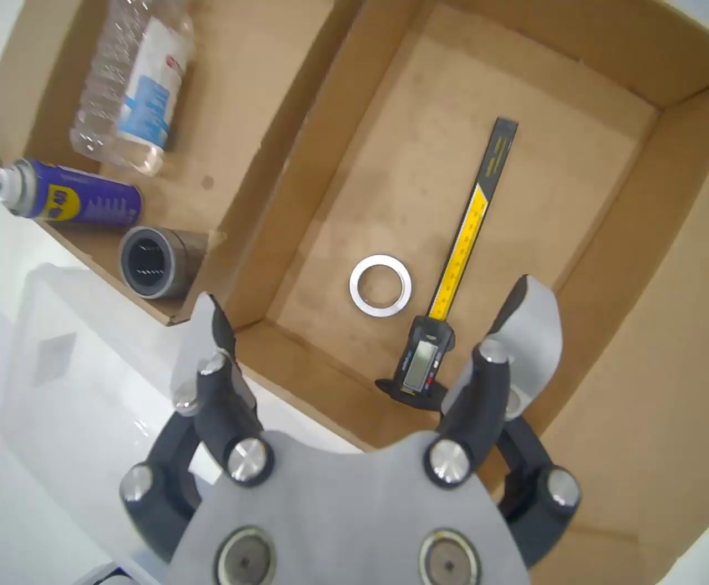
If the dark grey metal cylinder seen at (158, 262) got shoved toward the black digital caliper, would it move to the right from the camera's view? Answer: yes
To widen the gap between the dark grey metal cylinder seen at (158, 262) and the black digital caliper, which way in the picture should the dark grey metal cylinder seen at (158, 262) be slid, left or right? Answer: left
